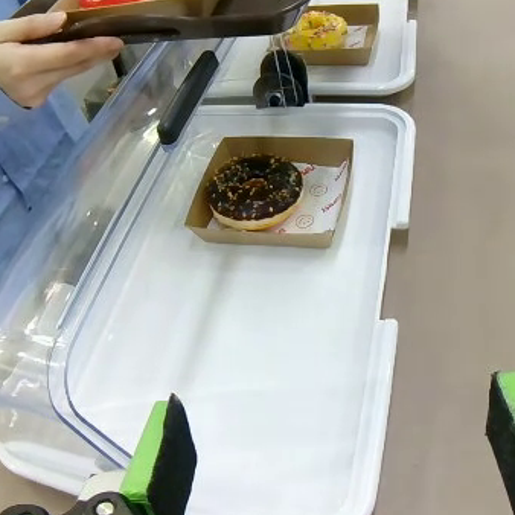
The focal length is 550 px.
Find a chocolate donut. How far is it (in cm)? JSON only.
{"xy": [253, 191], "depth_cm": 52.4}
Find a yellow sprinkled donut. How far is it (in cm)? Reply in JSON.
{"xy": [322, 31], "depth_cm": 71.5}
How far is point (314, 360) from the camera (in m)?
0.425
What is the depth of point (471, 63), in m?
0.681
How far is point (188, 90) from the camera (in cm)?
34.3
